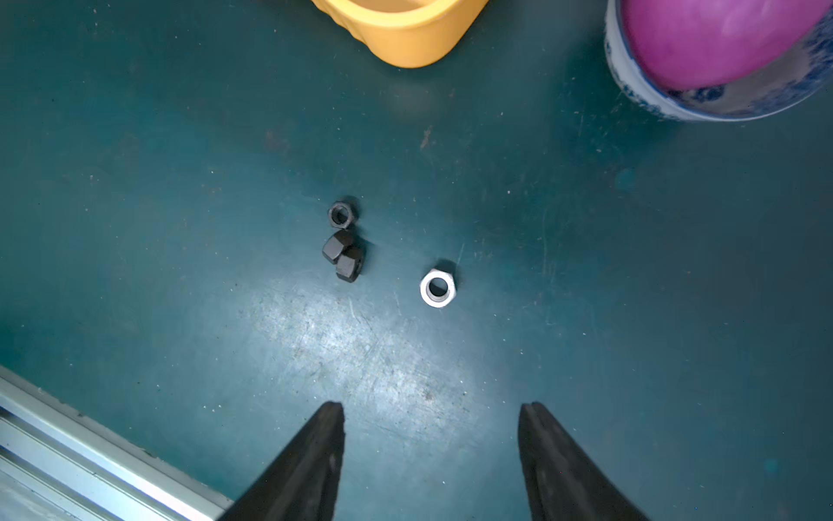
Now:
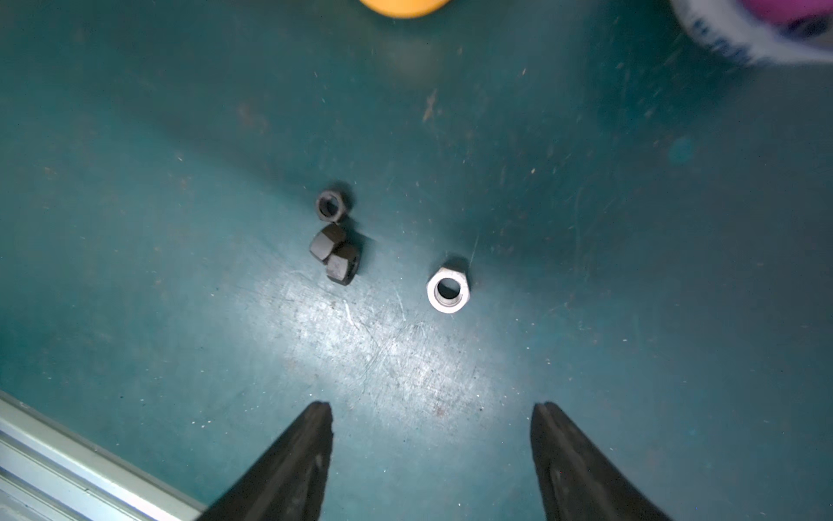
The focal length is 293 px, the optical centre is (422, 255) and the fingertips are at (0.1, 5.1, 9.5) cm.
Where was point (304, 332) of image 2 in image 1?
[311, 324]
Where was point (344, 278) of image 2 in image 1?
[351, 276]
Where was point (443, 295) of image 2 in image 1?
[433, 293]
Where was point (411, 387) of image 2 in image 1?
[403, 373]
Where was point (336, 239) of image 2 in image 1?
[345, 242]
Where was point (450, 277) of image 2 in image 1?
[440, 277]
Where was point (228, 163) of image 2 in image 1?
[254, 177]
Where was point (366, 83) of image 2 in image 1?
[374, 117]
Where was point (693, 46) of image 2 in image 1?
[629, 101]
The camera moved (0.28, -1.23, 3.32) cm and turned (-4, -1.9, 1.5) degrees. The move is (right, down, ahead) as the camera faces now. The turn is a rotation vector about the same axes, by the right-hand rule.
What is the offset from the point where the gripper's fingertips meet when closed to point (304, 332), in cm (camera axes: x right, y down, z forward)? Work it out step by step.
In image 1: (311, 324)
Lens distortion: small
Corrected for the turn = (311, 324) rotated by (4, 1.9, -1.5) degrees = (325, 305)
Shift in y = 305 − 332 = -27 px
Pixels from centre = 305 − 255 = 50 px
Depth = (focal length × move down − pixels from centre × move ahead) / shift = (293 × (-1.23) − 50 × 3.32) / (-27) = (-360.39 − 166) / (-27) = -526.39 / (-27) = 19.5 cm
Right of the camera ≈ -7.9 cm
Down from the camera ≈ 4.8 cm
From the fingertips = (right, down, depth) − fingertips = (-7.9, 4.8, 19.5) − (0.1, 5.1, 9.5) = (-8.0, -0.3, 10.0) cm
Between the fingers? no
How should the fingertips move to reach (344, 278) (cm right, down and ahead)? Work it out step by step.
In image 1: (351, 276)
Lens distortion: small
Corrected for the turn = (351, 276) rotated by (4, 1.9, -1.5) degrees = (362, 257)
Shift in y = 257 − 278 = -21 px
Pixels from centre = 257 − 255 = 2 px
Depth = (focal length × move down − pixels from centre × move ahead) / shift = (293 × (-1.23) − 2 × 3.32) / (-21) = (-360.39 − 6.64) / (-21) = -367.03 / (-21) = 17.5 cm
Right of the camera = (x − centre x) × depth / focal length = (344 − 422) × 17.5 / 293 = -4.7 cm
Down from the camera = (y − centre y) × depth / focal length = (278 − 255) × 17.5 / 293 = 1.4 cm
From the fingertips = (right, down, depth) − fingertips = (-4.7, 1.4, 17.5) − (0.1, 5.1, 9.5) = (-4.8, -3.7, 8.0) cm
Between the fingers? no
